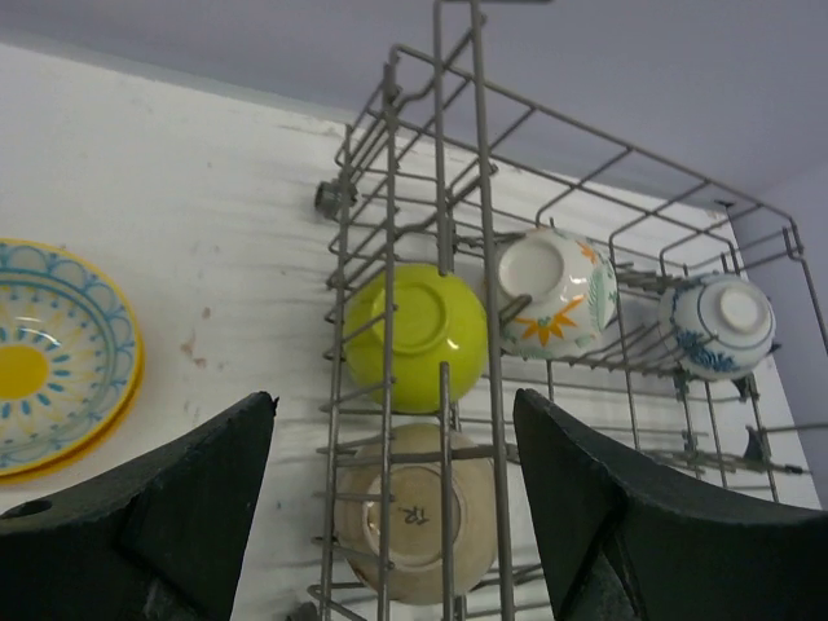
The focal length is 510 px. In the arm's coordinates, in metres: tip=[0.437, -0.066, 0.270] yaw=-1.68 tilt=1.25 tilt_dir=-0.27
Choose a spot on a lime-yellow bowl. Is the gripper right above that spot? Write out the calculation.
Lime-yellow bowl: at (441, 316)
Going straight down, the gripper lands at: (247, 463)
Gap right in the picture ≈ 0.089 m
Gap up in the picture ≈ 0.085 m
Picture right, in the arm's axes = (cos(yaw), sin(yaw)) = (cos(-1.68), sin(-1.68)) = (-0.109, -0.994)
Picture up, in the arm's axes = (-sin(yaw), cos(yaw)) = (0.994, -0.109)
Move = gap right * picture right + gap up * picture up = 0.089 * (-0.109, -0.994) + 0.085 * (0.994, -0.109) = (0.075, -0.098) m
Goal = tip + move = (0.437, -0.066) + (0.075, -0.098) = (0.512, -0.164) m
Distance to move = sqrt(0.075^2 + (-0.098)^2) = 0.123 m
Lined up (within 0.02 m)? 0.123 >= 0.02, so no
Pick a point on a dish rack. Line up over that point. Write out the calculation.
Dish rack: at (423, 214)
Going straight down, the gripper lands at: (247, 463)
Gap right in the picture ≈ 0.137 m
Gap up in the picture ≈ 0.240 m
Picture right, in the arm's axes = (cos(yaw), sin(yaw)) = (cos(-1.68), sin(-1.68)) = (-0.109, -0.994)
Picture up, in the arm's axes = (-sin(yaw), cos(yaw)) = (0.994, -0.109)
Move = gap right * picture right + gap up * picture up = 0.137 * (-0.109, -0.994) + 0.240 * (0.994, -0.109) = (0.224, -0.162) m
Goal = tip + move = (0.437, -0.066) + (0.224, -0.162) = (0.661, -0.228) m
Distance to move = sqrt(0.224^2 + (-0.162)^2) = 0.276 m
Lined up before moving (within 0.02 m)? 0.276 >= 0.02, so no
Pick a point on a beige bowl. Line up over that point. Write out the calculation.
Beige bowl: at (415, 578)
Going straight down, the gripper lands at: (247, 463)
Gap right in the picture ≈ 0.081 m
Gap up in the picture ≈ -0.067 m
Picture right, in the arm's axes = (cos(yaw), sin(yaw)) = (cos(-1.68), sin(-1.68)) = (-0.109, -0.994)
Picture up, in the arm's axes = (-sin(yaw), cos(yaw)) = (0.994, -0.109)
Move = gap right * picture right + gap up * picture up = 0.081 * (-0.109, -0.994) + (-0.067) * (0.994, -0.109) = (-0.075, -0.073) m
Goal = tip + move = (0.437, -0.066) + (-0.075, -0.073) = (0.362, -0.139) m
Distance to move = sqrt((-0.075)^2 + (-0.073)^2) = 0.105 m
Lined up before moving (within 0.02 m)? 0.105 >= 0.02, so no
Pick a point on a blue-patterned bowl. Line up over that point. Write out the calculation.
Blue-patterned bowl: at (70, 339)
Going straight down, the gripper lands at: (247, 463)
Gap right in the picture ≈ -0.114 m
Gap up in the picture ≈ 0.060 m
Picture right, in the arm's axes = (cos(yaw), sin(yaw)) = (cos(-1.68), sin(-1.68)) = (-0.109, -0.994)
Picture up, in the arm's axes = (-sin(yaw), cos(yaw)) = (0.994, -0.109)
Move = gap right * picture right + gap up * picture up = -0.114 * (-0.109, -0.994) + 0.060 * (0.994, -0.109) = (0.072, 0.107) m
Goal = tip + move = (0.437, -0.066) + (0.072, 0.107) = (0.509, 0.041) m
Distance to move = sqrt(0.072^2 + 0.107^2) = 0.129 m
Lined up before moving (within 0.02 m)? 0.129 >= 0.02, so no
